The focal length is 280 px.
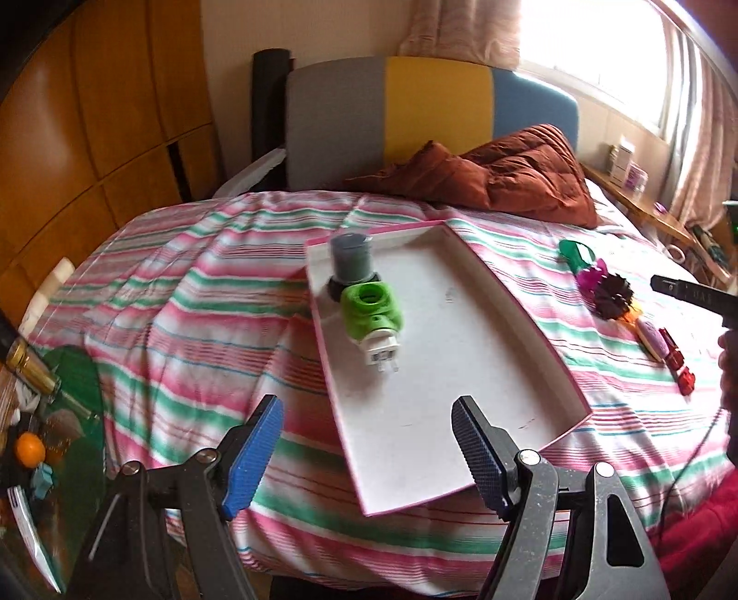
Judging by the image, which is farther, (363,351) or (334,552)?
(363,351)

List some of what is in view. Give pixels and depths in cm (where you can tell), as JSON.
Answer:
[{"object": "white tray", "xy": [461, 369], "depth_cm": 23.3}, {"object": "wooden side table", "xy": [646, 203]}, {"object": "bright window", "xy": [595, 51]}, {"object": "striped bed", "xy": [185, 314], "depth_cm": 30.1}]

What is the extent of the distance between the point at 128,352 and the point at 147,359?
0.198ft

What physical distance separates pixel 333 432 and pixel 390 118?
98.1cm

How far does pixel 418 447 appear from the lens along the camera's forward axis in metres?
0.191

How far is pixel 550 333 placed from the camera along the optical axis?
0.860ft

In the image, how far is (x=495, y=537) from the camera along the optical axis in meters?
0.141

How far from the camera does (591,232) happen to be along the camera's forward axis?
44.3 centimetres

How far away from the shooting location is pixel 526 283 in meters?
0.318

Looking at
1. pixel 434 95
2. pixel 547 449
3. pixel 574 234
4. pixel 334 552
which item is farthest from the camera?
pixel 434 95

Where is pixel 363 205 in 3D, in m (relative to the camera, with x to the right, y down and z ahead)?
(-0.005, -0.199, 0.451)

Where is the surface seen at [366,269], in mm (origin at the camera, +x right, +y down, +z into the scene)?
(-1, -53, 277)

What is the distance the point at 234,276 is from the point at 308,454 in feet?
0.844

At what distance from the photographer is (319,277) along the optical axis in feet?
1.051

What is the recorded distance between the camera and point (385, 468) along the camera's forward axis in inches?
7.11

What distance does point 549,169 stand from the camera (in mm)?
464

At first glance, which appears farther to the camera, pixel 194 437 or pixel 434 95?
pixel 434 95

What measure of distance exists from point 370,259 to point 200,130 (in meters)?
1.313
